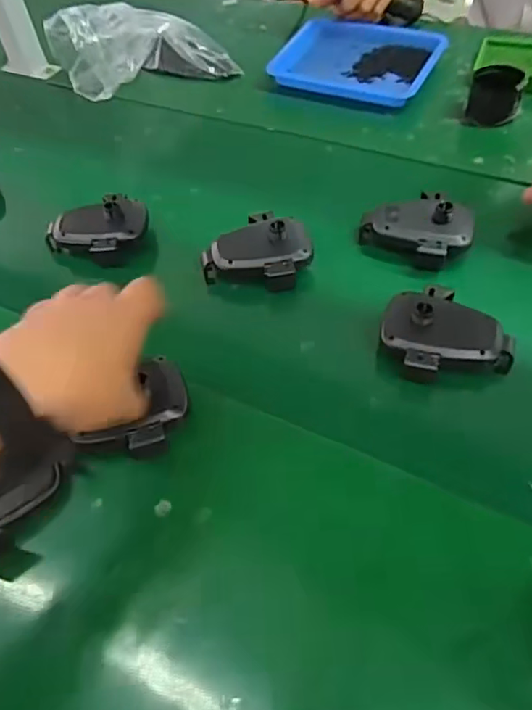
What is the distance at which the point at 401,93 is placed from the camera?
73.3cm

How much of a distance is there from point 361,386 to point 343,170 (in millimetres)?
263

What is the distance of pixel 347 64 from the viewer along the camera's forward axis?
2.659 feet

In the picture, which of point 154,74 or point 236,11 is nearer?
point 154,74

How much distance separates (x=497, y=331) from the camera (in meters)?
0.48

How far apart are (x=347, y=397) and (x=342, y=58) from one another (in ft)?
1.72

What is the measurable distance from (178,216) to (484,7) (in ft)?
2.43

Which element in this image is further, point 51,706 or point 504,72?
point 504,72

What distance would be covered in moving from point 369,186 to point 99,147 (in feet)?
1.51

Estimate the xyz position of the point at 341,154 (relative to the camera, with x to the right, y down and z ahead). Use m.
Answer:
(0.094, -0.249, 0.681)

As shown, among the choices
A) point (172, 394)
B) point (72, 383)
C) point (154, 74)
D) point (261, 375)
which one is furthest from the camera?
point (154, 74)

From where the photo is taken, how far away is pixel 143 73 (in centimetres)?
84.5

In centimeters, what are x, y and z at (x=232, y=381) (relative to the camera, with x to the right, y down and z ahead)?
(-4.1, 3.1, 65.9)

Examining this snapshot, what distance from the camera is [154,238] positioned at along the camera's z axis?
0.66m

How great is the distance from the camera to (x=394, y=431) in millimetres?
615

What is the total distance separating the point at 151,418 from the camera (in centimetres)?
43.8

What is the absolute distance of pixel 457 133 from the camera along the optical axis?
689 mm

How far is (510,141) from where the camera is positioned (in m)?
0.68

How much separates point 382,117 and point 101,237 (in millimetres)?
400

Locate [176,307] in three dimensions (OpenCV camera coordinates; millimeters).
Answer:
(-106, -56, 650)

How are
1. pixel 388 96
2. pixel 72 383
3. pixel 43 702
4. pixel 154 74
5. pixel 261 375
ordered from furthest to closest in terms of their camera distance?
pixel 154 74, pixel 388 96, pixel 261 375, pixel 43 702, pixel 72 383

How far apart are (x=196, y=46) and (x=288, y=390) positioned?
0.55 m

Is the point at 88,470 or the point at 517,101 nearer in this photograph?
the point at 88,470
